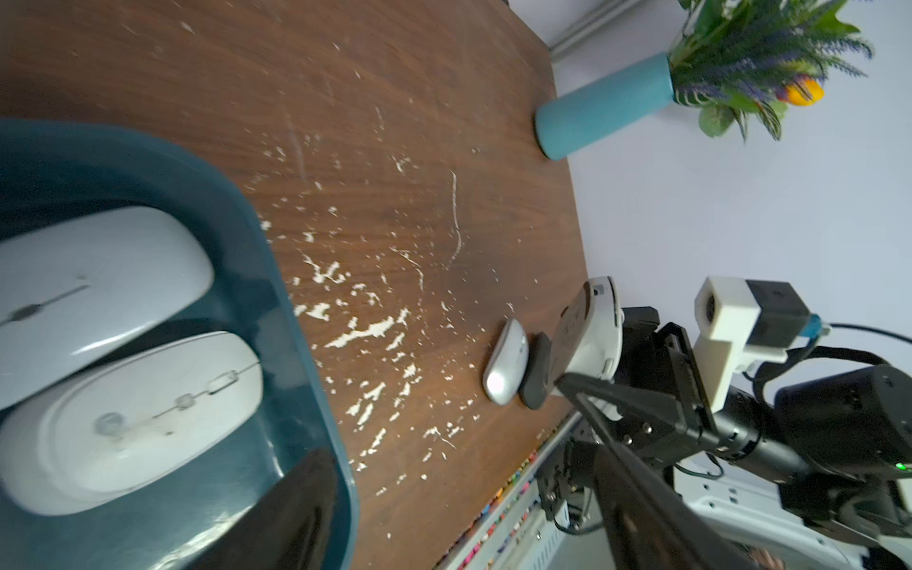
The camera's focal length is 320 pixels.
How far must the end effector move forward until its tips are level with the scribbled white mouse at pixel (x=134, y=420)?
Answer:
42 mm.
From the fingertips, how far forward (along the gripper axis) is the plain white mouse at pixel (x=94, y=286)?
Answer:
67 mm.
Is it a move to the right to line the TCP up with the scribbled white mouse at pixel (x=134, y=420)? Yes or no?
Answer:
No.
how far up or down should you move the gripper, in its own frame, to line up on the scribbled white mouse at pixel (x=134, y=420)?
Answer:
32 mm down.
